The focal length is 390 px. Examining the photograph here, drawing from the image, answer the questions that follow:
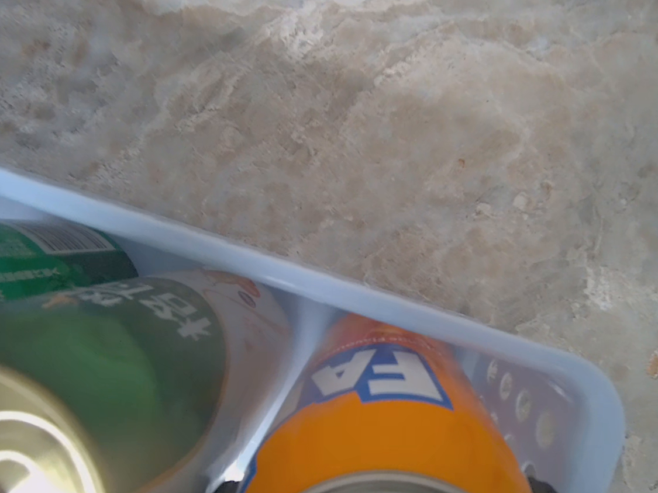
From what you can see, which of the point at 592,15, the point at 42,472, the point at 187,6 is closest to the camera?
the point at 42,472

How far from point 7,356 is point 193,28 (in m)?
0.149

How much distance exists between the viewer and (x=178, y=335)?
0.330 feet

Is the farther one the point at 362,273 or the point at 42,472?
the point at 362,273

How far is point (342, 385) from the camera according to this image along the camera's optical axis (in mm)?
81

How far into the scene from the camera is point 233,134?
18.2cm

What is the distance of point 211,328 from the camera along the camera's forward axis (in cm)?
11.3

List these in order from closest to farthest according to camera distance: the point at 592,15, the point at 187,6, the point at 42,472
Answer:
the point at 42,472, the point at 592,15, the point at 187,6

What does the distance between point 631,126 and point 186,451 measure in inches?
7.62

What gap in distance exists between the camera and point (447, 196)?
0.552ft

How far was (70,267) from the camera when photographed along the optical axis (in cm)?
14.6

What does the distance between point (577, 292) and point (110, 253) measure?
7.76 inches

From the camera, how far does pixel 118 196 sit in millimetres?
192

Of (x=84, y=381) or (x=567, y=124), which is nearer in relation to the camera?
(x=84, y=381)

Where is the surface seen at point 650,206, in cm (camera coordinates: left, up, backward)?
(-13.9, 1.6, -15.5)

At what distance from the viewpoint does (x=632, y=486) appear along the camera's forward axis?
6.27 inches

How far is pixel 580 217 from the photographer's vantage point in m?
0.159

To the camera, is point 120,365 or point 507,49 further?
point 507,49

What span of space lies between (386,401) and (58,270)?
120 mm

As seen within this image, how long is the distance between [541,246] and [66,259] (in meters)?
0.182

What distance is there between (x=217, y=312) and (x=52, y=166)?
0.416ft

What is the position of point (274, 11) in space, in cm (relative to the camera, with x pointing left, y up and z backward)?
(2.1, 9.2, -17.7)

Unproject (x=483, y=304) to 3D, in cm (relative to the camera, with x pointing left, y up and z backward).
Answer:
(-6.9, -2.4, -16.7)
